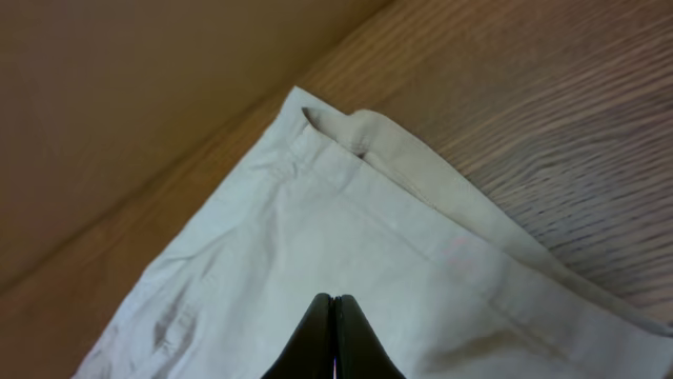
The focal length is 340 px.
The distance between the lens and the spot at pixel (84, 119) is eleven inches.
Out of the spot at pixel (269, 259) and the spot at pixel (470, 235), the one further from the camera is the spot at pixel (269, 259).
The spot at pixel (178, 75) appears at a camera distance of eleven inches.
